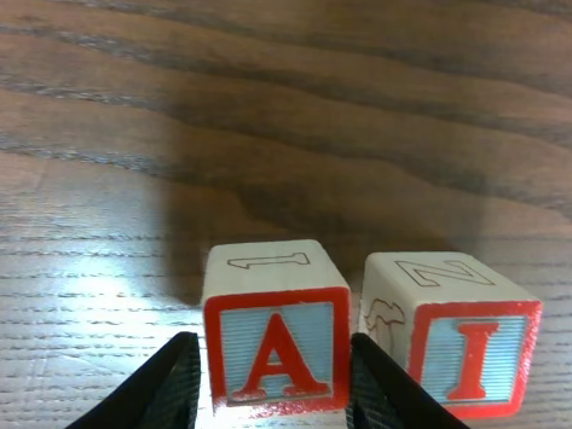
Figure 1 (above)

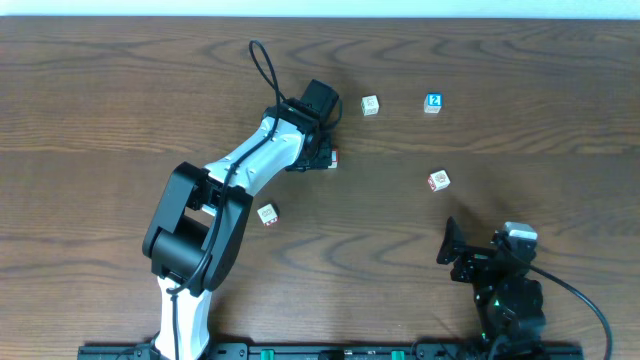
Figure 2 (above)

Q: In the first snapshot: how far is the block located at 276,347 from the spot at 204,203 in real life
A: Straight line: 4.0 cm.
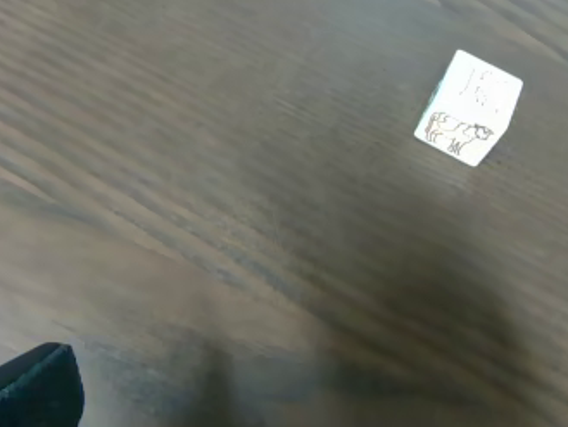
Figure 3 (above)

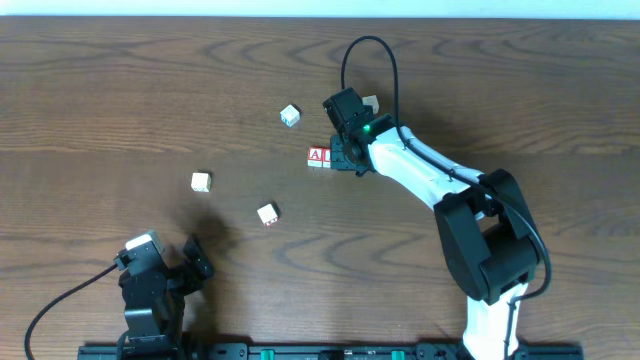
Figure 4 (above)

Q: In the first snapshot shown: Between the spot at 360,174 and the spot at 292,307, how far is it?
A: About 4.2 cm.
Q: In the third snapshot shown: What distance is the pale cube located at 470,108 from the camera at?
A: 21.0 cm.
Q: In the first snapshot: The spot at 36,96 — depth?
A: It's roughly 8.8 cm from the lens.
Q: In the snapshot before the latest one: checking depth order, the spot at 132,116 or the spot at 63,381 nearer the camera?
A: The spot at 63,381 is nearer.
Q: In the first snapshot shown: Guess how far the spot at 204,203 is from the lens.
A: Depth: 10.0 cm.
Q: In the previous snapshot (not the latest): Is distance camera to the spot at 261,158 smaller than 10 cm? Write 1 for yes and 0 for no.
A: 0
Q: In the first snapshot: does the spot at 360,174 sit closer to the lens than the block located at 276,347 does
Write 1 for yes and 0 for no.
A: 0
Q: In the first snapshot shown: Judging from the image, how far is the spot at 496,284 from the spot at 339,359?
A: My estimate is 4.1 cm.
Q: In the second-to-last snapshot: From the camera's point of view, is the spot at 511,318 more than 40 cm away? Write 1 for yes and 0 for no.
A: 0
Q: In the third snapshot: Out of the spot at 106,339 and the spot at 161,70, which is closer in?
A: That would be the spot at 106,339.
